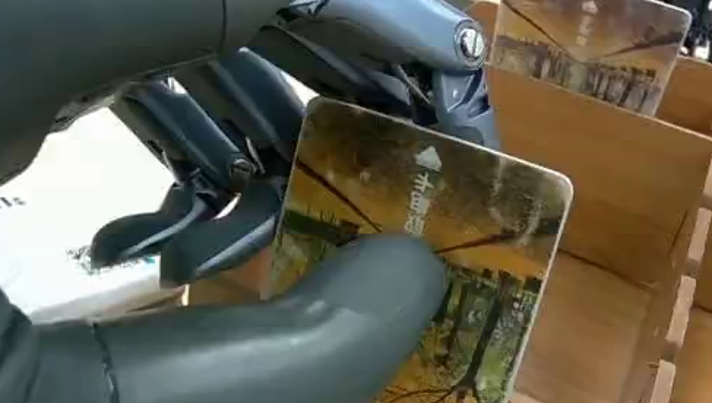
From the lens, the point at (562, 79) is about 19.4 centimetres away.
The scene depth at the point at (699, 171) is 17.6 centimetres.
In the real scene, the point at (562, 79) and the point at (551, 32) are separated by 1.6 centimetres, point to point.
The scene depth at the point at (641, 119) is 18.0 centimetres.
Straight-line distance, the point at (641, 119) to the point at (699, 171): 2.3 centimetres.
The point at (551, 32) lies at roughly 18.8 centimetres from the camera.
From where the picture was taken, the point at (658, 94) is about 17.9 centimetres away.
The real-world distance between the point at (696, 180) and the point at (658, 94) is approximately 2.8 centimetres.
